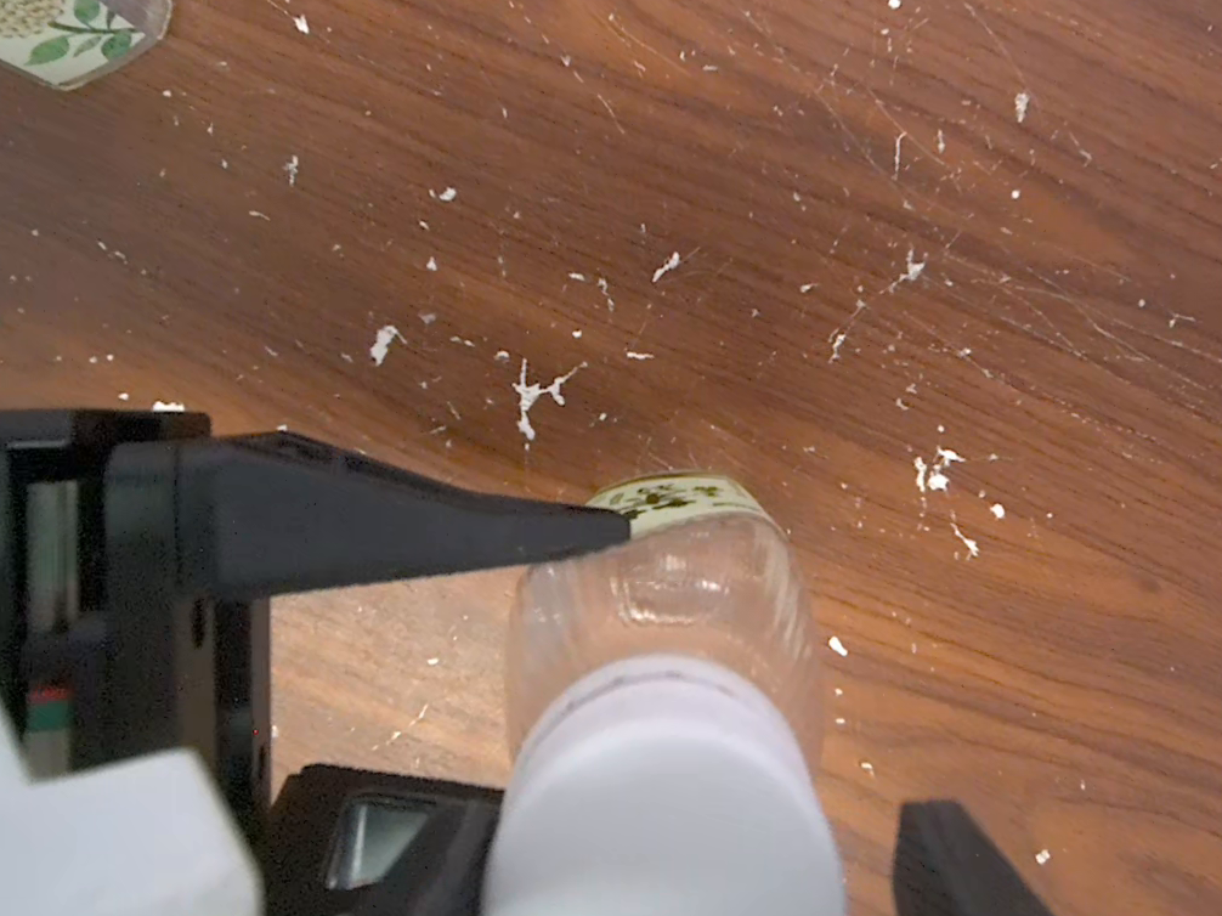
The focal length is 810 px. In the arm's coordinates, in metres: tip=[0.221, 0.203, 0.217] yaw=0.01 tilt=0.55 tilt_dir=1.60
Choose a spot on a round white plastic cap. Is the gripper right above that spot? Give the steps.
Round white plastic cap: at (665, 912)
Spot straight below the gripper: (666, 848)
Error right in the image ≈ 0.000 m
Error up in the image ≈ -0.002 m
Image right, in the arm's axes = (cos(yaw), sin(yaw)) = (cos(0.01), sin(0.01)) = (1.000, 0.010)
Image up, in the arm's axes = (-sin(yaw), cos(yaw)) = (-0.010, 1.000)
Move = error right · image right + error up · image up = 0.000 · (1.000, 0.010) + (-0.002) · (-0.010, 1.000) = (0.000, -0.002) m
Goal = tip + move = (0.221, 0.203) + (0.000, -0.002) = (0.221, 0.201) m
Distance to move = √(0.000² + (-0.002)²) = 0.002 m
Lined up (within 0.02 m)? 0.002 < 0.02, so yes
